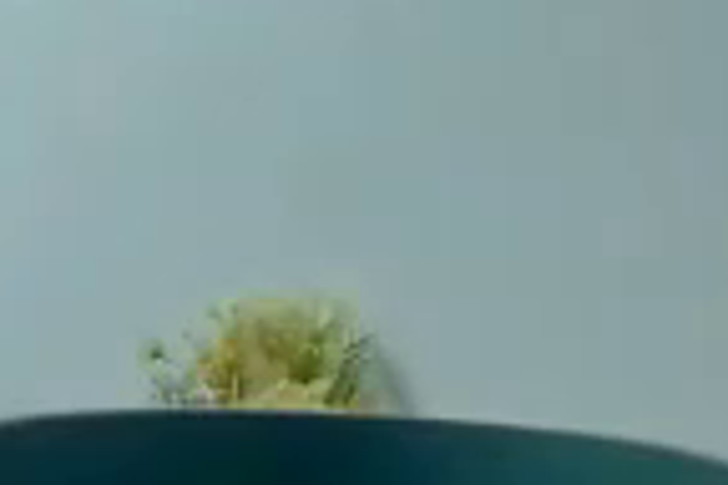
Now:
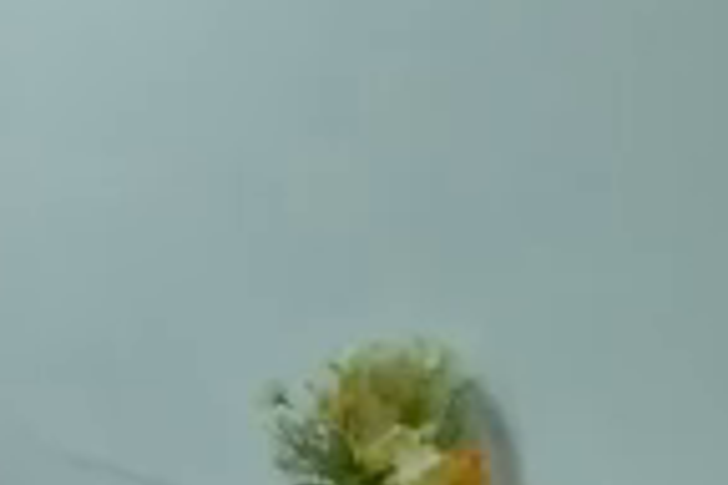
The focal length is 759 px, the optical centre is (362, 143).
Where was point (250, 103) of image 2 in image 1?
[157, 69]
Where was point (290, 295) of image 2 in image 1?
[189, 263]
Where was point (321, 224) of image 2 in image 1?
[222, 187]
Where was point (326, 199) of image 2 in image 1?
[228, 161]
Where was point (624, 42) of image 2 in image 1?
out of view
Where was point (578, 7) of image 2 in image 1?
out of view
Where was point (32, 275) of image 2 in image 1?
out of view
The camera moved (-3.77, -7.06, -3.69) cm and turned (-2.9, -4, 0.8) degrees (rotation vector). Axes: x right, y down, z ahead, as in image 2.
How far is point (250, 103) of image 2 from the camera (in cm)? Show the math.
In image 1: (157, 69)
Lens distortion: small
With the camera's turn undone = (157, 69) rotated by (2.9, 4, -0.8) degrees = (211, 34)
Disparity in y = 34 - 103 = -69 px
Pixels from centre = 34 - 143 = -109 px
Depth = (focal length × move down - pixels from centre × move ahead) / disparity = (759 × (-7.06) - (-109) × (-3.69)) / (-69) = (-5358.54 - 402.21) / (-69) = -5760.75 / (-69) = 83.5 cm
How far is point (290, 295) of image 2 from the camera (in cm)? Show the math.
In image 1: (189, 263)
Lens distortion: small
With the camera's turn undone = (189, 263) rotated by (2.9, 4, -0.8) degrees = (246, 225)
Disparity in y = 225 - 295 = -70 px
Pixels from centre = 225 - 143 = 82 px
Depth = (focal length × move down - pixels from centre × move ahead) / disparity = (759 × (-7.06) - 82 × (-3.69)) / (-70) = (-5358.54 - (-302.58)) / (-70) = -5055.96 / (-70) = 72.2 cm
